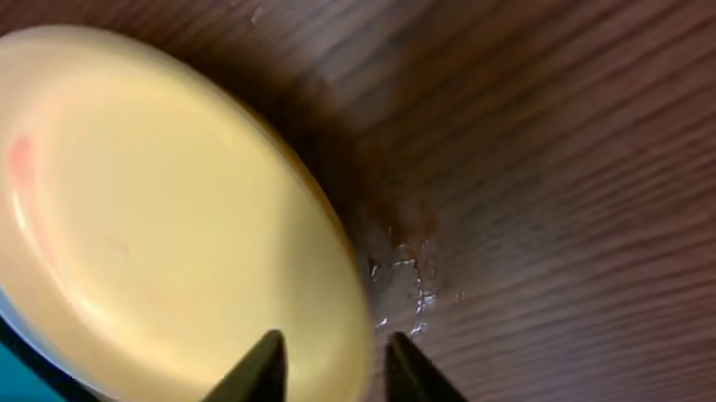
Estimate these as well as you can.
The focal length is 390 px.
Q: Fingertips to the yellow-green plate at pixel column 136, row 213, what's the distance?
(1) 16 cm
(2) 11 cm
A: 2
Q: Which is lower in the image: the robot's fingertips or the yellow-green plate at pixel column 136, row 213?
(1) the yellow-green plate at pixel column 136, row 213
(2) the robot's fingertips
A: 2
